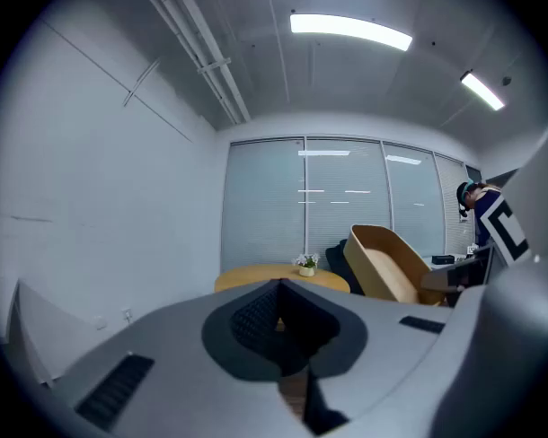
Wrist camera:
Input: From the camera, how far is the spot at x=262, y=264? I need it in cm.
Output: about 154.1 cm
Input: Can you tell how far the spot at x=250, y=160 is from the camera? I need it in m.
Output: about 1.648 m
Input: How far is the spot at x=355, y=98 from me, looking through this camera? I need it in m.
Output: about 1.474 m
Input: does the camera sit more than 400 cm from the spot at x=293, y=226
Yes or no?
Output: no
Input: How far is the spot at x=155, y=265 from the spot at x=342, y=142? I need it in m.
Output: about 2.413 m
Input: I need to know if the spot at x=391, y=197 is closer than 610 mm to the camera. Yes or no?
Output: no
